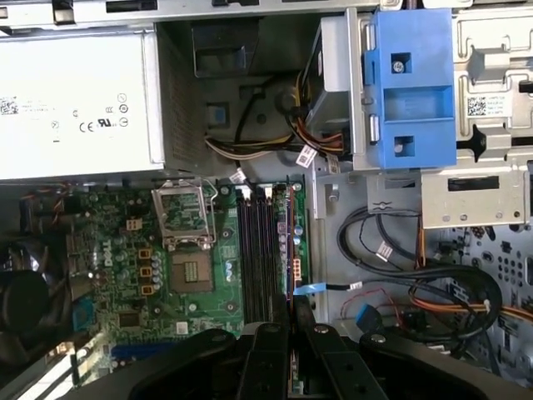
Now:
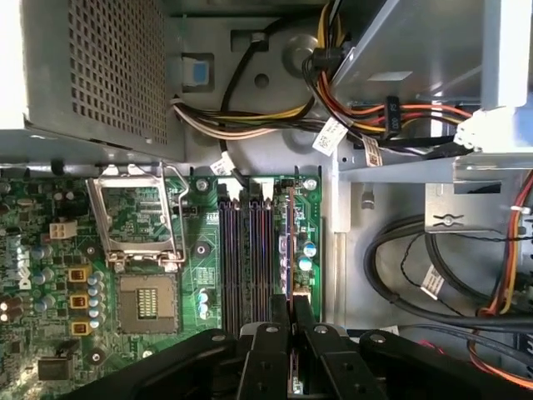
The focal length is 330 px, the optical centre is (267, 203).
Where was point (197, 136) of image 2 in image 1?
[220, 158]
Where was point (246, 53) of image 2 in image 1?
[250, 101]
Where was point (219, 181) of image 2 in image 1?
[236, 187]
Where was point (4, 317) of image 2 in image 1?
[97, 284]
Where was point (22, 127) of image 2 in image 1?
[163, 170]
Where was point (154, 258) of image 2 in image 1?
[195, 241]
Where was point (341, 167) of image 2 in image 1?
[317, 174]
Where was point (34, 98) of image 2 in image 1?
[167, 157]
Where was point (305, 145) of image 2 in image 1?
[292, 161]
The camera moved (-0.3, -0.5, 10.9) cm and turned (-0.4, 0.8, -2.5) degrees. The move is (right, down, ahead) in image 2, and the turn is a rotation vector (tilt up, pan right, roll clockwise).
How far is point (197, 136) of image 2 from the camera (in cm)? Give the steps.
In image 1: (220, 158)
Lens distortion: small
Without the rotation = (220, 158) rotated by (0.4, -0.8, 2.5) degrees = (217, 153)
Parallax in x = 217 − 197 = 20 px
Pixels from centre = 217 − 267 = -50 px
Depth = (focal length × move right − pixels from centre × move ahead) ÷ parallax = (330 × (-0.3) − (-50) × 10.9) ÷ 20 = (-99 − (-545)) ÷ 20 = 446 ÷ 20 = 22.3 cm
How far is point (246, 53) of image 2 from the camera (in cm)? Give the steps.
In image 1: (250, 101)
Lens distortion: small
Without the rotation = (250, 101) rotated by (0.4, -0.8, 2.5) degrees = (250, 98)
Parallax in y = 98 − 53 = 45 px
Pixels from centre = 98 − 203 = -105 px
Depth = (focal length × move down − pixels from centre × move ahead) ÷ parallax = (330 × (-0.5) − (-105) × 10.9) ÷ 45 = (-165 − (-1144.5)) ÷ 45 = 979.5 ÷ 45 = 21.8 cm
